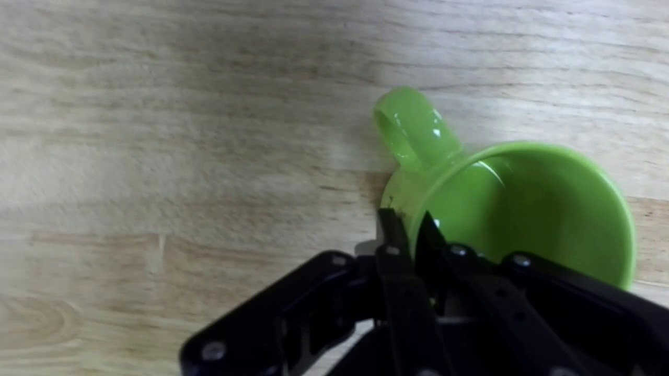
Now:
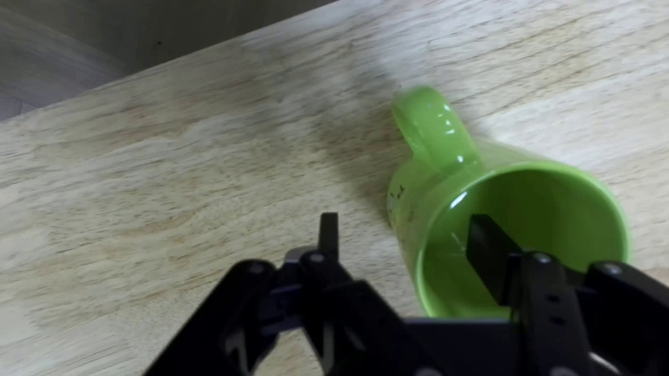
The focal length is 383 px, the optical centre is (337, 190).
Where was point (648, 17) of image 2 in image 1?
[585, 61]
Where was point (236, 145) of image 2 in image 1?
[170, 15]
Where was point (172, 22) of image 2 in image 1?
out of view
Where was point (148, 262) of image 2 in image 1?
[28, 96]
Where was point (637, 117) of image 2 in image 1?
hidden
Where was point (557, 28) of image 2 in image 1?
[504, 36]
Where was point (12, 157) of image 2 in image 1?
out of view
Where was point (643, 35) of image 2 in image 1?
[577, 76]
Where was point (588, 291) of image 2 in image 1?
on the gripper
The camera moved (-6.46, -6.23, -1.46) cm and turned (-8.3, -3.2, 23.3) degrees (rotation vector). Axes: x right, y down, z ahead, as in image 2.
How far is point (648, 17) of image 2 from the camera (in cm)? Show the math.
In image 1: (585, 61)
Lens distortion: small
With the camera's turn undone = (585, 61) rotated by (8.3, 3.2, -23.3) degrees = (545, -115)
Parallax in y = -115 − 17 = -132 px
Pixels from centre = -115 − 190 = -305 px
Depth = (focal length × move down − pixels from centre × move ahead) / parallax = (383 × (-6.23) − (-305) × (-1.46)) / (-132) = (-2386.09 − 445.3) / (-132) = -2831.39 / (-132) = 21.4 cm
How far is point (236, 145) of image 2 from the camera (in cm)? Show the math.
In image 1: (170, 15)
Lens distortion: small
With the camera's turn undone = (170, 15) rotated by (8.3, 3.2, -23.3) degrees = (116, 33)
Parallax in x = 116 − 236 = -120 px
Pixels from centre = 116 − 337 = -221 px
Depth = (focal length × move right − pixels from centre × move ahead) / parallax = (383 × (-6.46) − (-221) × (-1.46)) / (-120) = (-2474.18 − 322.66) / (-120) = -2796.84 / (-120) = 23.3 cm
